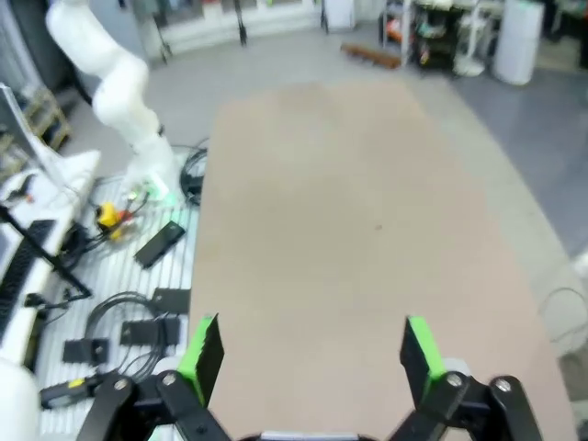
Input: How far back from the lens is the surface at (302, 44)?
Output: Relative to the camera, the surface at (302, 44) sits at a depth of 335 centimeters.
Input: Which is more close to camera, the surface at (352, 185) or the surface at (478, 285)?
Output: Out of the surface at (352, 185) and the surface at (478, 285), closest to the camera is the surface at (478, 285).
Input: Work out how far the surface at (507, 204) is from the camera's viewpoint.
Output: The depth of the surface at (507, 204) is 168 centimeters.
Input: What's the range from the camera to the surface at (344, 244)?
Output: The z-distance from the camera to the surface at (344, 244) is 60 centimeters.
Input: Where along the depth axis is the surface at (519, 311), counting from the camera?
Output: Looking through the camera, the surface at (519, 311) is about 46 centimeters away.
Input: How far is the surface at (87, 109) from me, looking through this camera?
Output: The camera sees the surface at (87, 109) at a depth of 322 centimeters.
